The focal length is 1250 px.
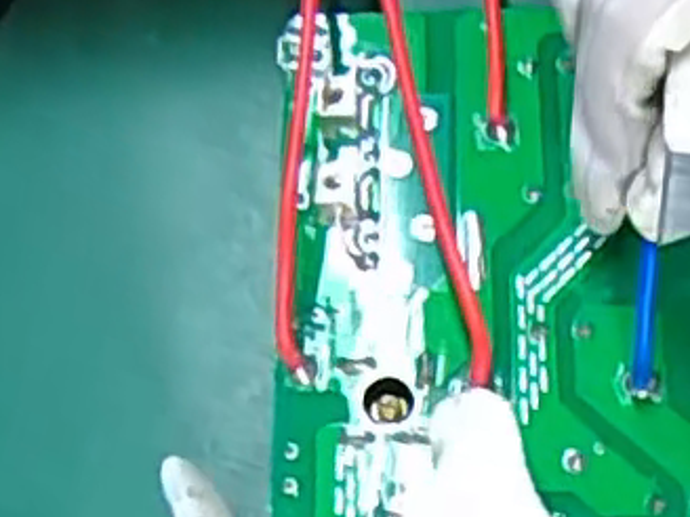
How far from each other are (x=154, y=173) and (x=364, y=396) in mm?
123

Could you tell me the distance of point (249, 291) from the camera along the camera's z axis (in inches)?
14.38

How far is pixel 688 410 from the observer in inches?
11.04

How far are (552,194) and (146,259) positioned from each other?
0.130 m

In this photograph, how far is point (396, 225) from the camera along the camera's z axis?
0.305m

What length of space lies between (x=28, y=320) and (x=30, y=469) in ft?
0.147

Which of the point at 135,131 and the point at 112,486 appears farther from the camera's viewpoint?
the point at 135,131

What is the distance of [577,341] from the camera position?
290 mm

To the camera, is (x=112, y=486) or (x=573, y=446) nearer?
(x=573, y=446)

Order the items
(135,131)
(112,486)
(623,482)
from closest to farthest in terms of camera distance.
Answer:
(623,482)
(112,486)
(135,131)

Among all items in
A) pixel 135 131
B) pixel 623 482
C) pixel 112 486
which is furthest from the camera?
pixel 135 131

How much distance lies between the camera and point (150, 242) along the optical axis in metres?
0.375

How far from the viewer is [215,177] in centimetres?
37.8

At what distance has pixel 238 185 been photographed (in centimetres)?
37.6

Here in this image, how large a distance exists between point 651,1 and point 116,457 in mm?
197

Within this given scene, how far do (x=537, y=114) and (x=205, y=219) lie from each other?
11.1 cm

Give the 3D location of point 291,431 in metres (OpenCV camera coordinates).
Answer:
(-0.012, 0.040, 0.290)

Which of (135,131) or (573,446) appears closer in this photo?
(573,446)

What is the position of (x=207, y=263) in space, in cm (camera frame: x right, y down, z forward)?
(-4.0, 0.2, 37.1)

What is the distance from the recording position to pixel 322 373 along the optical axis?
0.965ft

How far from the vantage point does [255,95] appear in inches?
15.12

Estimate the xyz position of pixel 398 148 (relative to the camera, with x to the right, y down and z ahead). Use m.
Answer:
(0.014, -0.028, 0.316)

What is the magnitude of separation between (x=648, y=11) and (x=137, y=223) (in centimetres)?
18.8
